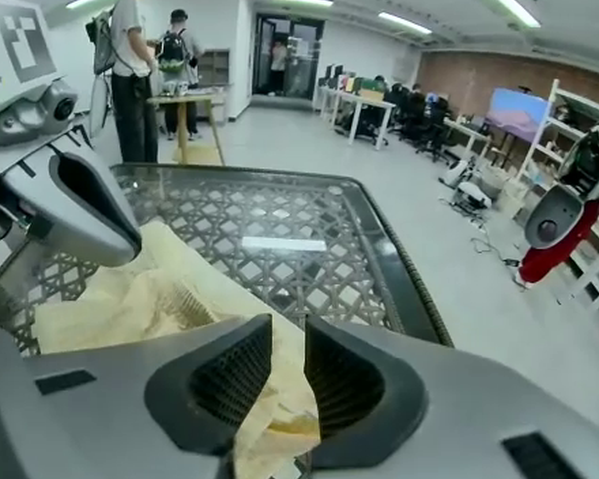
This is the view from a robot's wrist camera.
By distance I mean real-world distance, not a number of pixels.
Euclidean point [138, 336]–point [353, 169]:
2.46 meters
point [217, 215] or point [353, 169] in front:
point [217, 215]
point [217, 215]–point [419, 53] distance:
6.93 meters
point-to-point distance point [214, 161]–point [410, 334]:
1.72 meters
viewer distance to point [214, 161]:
1.52 meters
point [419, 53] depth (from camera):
3.83 meters
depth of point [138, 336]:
0.15 meters
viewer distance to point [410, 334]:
0.21 meters
